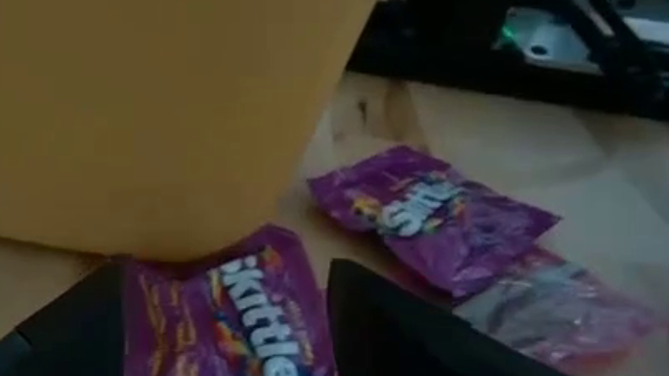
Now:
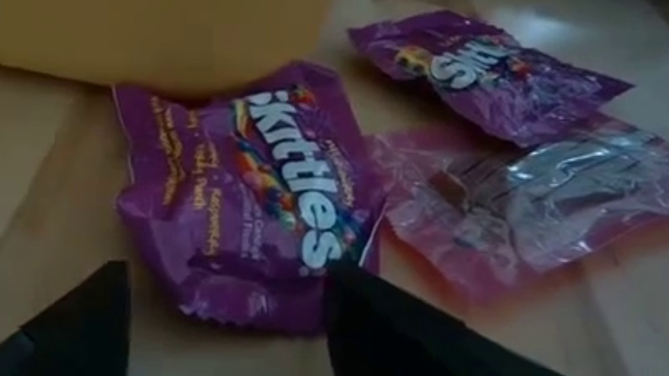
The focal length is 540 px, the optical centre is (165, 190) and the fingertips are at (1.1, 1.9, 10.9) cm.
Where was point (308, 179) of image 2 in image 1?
[273, 344]
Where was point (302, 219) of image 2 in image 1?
out of view
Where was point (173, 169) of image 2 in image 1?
[159, 342]
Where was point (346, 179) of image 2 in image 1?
[307, 339]
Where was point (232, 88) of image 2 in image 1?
[208, 255]
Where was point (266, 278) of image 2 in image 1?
out of view
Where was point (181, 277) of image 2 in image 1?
out of view
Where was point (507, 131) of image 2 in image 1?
[448, 280]
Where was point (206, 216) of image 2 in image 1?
out of view
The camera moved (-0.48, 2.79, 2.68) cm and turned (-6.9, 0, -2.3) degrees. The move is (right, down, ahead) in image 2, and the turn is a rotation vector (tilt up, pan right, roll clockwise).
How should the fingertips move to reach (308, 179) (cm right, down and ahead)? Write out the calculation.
Match in image 1: (273, 344)
Lens distortion: small
Corrected for the turn = (273, 344) rotated by (6.9, 0, 2.3) degrees = (265, 280)
Shift in y = 280 - 179 = 101 px
Pixels from centre = 280 - 190 = 90 px
Depth = (focal length · move down - pixels from centre · move ahead) / shift = (540 · 2.79 - 90 · 2.68) / 101 = (1506.6 - 241.2) / 101 = 1265.4 / 101 = 12.5 cm
Right of the camera = (x - centre x) · depth / focal length = (308 - 165) · 12.5 / 540 = 3.3 cm
Down from the camera = (y - centre y) · depth / focal length = (179 - 190) · 12.5 / 540 = -0.3 cm
Offset = (right, down, depth) - fingertips = (3.3, -0.3, 12.5) - (1.1, 1.9, 10.9) = (2.2, -2.2, 1.6) cm
Is that point where the fingertips would close? no
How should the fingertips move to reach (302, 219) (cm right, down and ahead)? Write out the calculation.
Match in image 1: out of view, so can't triangulate
Estimated depth ≈ 11.6 cm
Right of the camera = (x - centre x) · depth / focal length = (302 - 165) · 11.6 / 540 = 2.9 cm
Down from the camera = (y - centre y) · depth / focal length = (219 - 190) · 11.6 / 540 = 0.6 cm
Offset = (right, down, depth) - fingertips = (2.9, 0.6, 11.6) - (1.1, 1.9, 10.9) = (1.8, -1.3, 0.7) cm
Is that point where the fingertips would close? maybe
